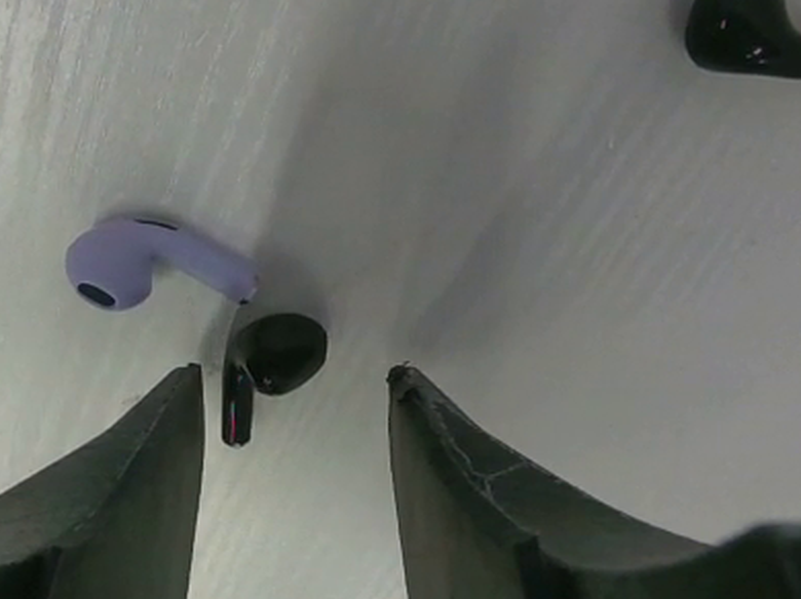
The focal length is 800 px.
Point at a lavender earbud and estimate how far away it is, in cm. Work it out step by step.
Position in the image: (111, 259)
Edge pixels: (66, 263), (251, 263)
Apparent size = 251 - 66 = 185 px
Physical size ≈ 3.1 cm
Depth = focal length × physical size / apparent size = 800 × 3.1 / 185 = 13.4 cm
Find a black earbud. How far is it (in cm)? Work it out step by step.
Position in the image: (276, 355)
Edge pixels: (231, 342), (282, 393)
Apparent size = √((282 - 231)² + (393 - 342)²) = 72 px
Physical size ≈ 1.3 cm
Depth = focal length × physical size / apparent size = 800 × 1.3 / 72 = 14.4 cm
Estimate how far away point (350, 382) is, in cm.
15.6
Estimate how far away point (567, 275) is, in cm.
14.4
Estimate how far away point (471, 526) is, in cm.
7.8
